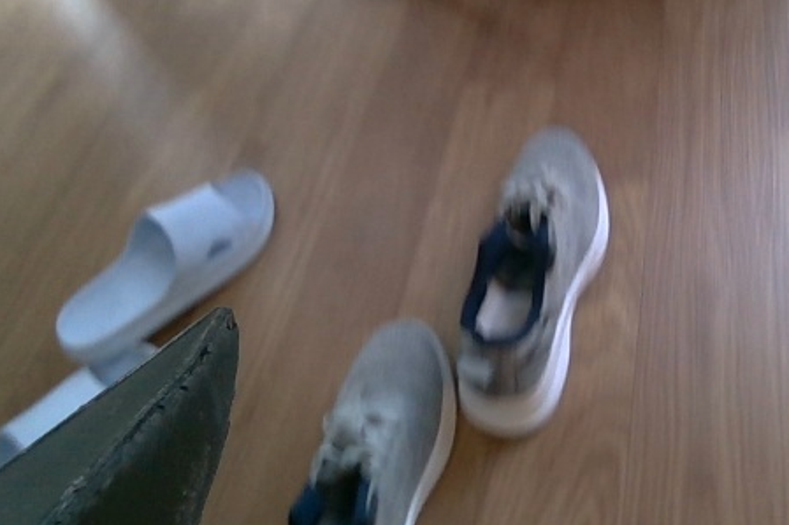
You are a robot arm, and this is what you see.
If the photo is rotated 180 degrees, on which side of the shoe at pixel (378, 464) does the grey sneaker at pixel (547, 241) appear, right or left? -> Left
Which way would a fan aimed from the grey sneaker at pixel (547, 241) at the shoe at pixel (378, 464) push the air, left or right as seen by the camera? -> Left
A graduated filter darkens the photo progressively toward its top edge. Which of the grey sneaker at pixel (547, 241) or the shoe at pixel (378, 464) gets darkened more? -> The grey sneaker
